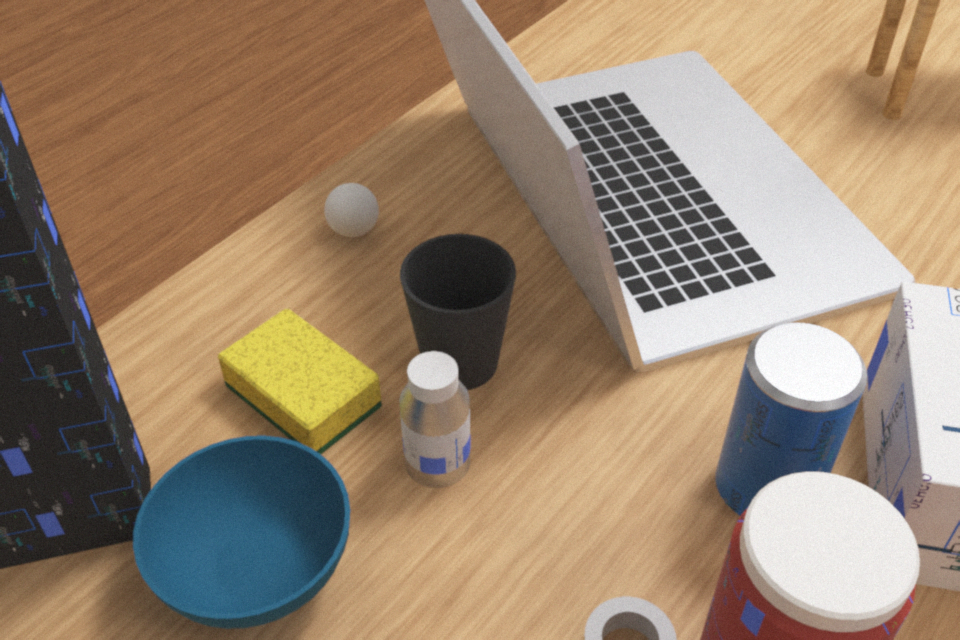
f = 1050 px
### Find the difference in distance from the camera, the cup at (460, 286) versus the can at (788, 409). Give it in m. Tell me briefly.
0.166 meters farther.

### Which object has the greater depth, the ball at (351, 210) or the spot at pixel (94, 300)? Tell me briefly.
The spot at pixel (94, 300) is the more distant one.

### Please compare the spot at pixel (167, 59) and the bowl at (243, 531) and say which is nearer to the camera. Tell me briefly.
The bowl at (243, 531) sits closer.

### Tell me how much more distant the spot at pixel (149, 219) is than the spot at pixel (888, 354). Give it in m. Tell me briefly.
Roughly 1.636 meters.

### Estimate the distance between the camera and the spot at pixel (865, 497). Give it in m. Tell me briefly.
0.494 meters from the camera.

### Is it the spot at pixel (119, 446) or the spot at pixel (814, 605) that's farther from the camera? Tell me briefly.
The more distant is the spot at pixel (119, 446).

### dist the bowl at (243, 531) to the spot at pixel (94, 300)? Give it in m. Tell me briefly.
1.623 meters

